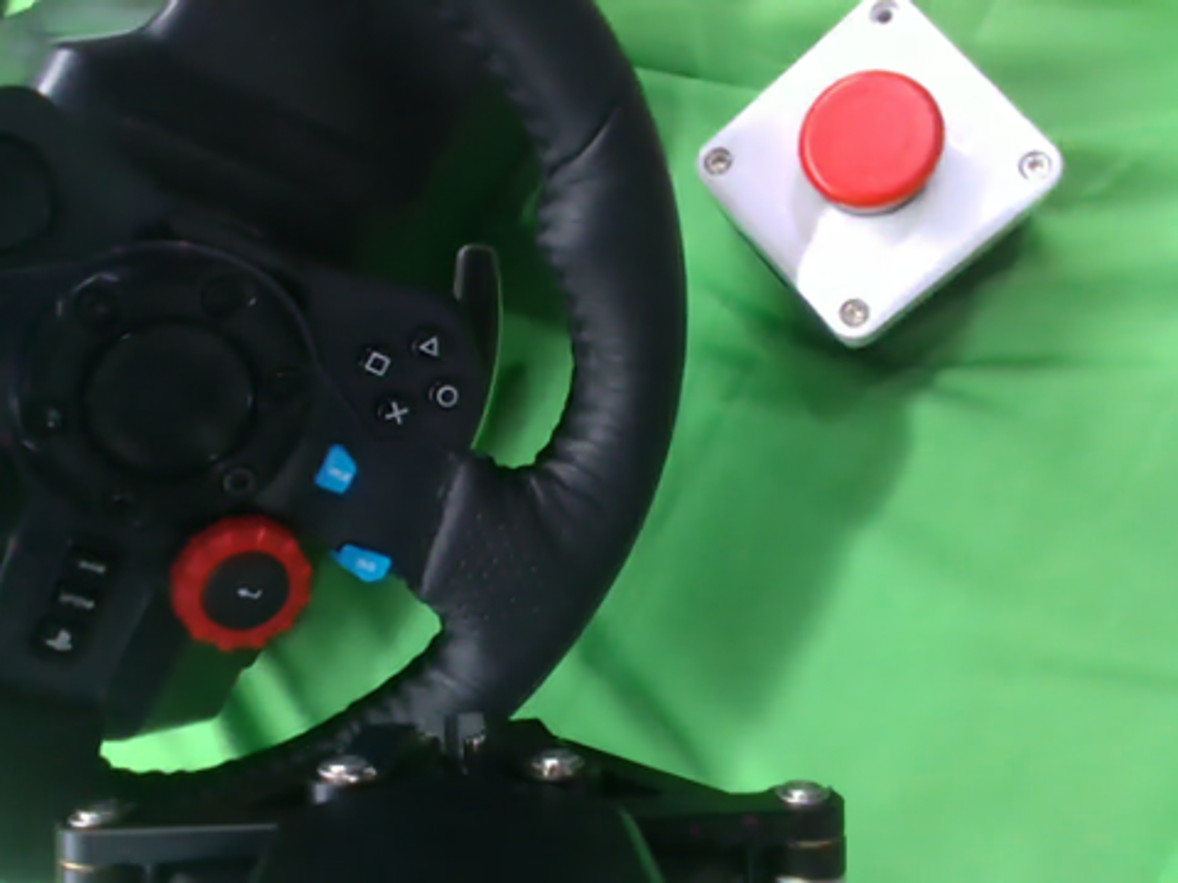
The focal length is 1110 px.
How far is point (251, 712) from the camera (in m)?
0.430
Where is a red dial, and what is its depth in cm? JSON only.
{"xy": [244, 567], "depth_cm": 27.9}
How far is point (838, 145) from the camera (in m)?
0.275
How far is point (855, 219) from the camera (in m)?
0.300
